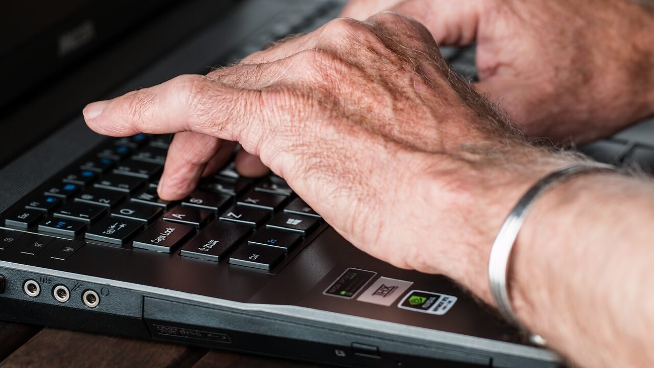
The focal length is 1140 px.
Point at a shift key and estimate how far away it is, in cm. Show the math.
Location: (215, 241)
Edges: (180, 255), (249, 226)
Span in the image = sqrt((249 - 180)**2 + (255 - 226)**2) = 75 px
Actual span ~ 2.8 cm
Depth = focal length * actual span / span in the image = 1140 * 2.8 / 75 = 42.6 cm
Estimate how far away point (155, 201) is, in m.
0.470
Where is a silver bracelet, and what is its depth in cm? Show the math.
Location: (515, 228)
Edges: (492, 297), (572, 165)
Span in the image = sqrt((572 - 492)**2 + (297 - 165)**2) = 154 px
Actual span ~ 5.1 cm
Depth = focal length * actual span / span in the image = 1140 * 5.1 / 154 = 37.8 cm
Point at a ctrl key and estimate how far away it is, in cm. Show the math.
Location: (256, 256)
Edges: (230, 256), (283, 256)
Span in the image = 283 - 230 = 53 px
Actual span ~ 2.0 cm
Depth = focal length * actual span / span in the image = 1140 * 2.0 / 53 = 43.0 cm
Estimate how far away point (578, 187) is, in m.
0.373
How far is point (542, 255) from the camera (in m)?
0.368
